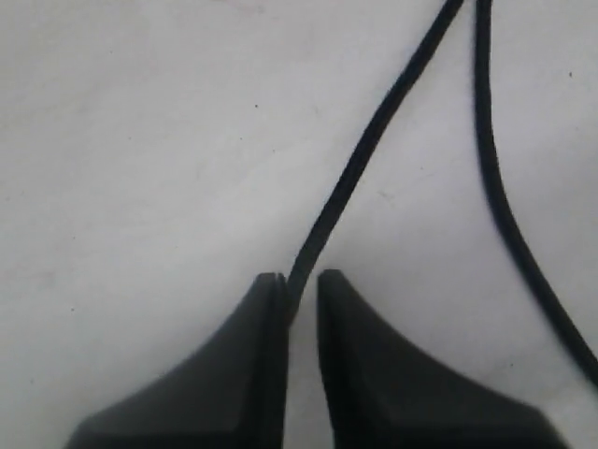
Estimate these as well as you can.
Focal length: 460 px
Report the depth value at the spot at pixel [112, 377]. (in centimeters) Format: JSON
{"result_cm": 20.4}
What's the camera depth reading for the spot at pixel [590, 341]? (in centimeters) Format: JSON
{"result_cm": 19.0}
What's the range from the camera to the spot at pixel [250, 135]? (in centimeters) Format: JSON
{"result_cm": 21.3}
The spot at pixel [417, 157] is less than 10 cm from camera, true? Format: JSON
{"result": false}
